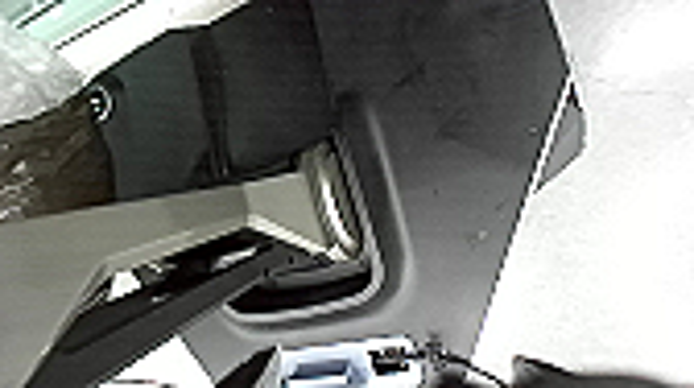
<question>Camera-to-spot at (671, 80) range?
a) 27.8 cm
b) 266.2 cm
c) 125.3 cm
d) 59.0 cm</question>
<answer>d) 59.0 cm</answer>
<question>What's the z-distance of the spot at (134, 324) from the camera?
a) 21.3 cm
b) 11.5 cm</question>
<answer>a) 21.3 cm</answer>
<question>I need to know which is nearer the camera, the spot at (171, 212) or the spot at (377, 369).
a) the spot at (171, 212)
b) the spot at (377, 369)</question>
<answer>a) the spot at (171, 212)</answer>
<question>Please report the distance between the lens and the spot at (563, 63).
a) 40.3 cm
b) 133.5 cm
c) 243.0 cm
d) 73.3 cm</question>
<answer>a) 40.3 cm</answer>
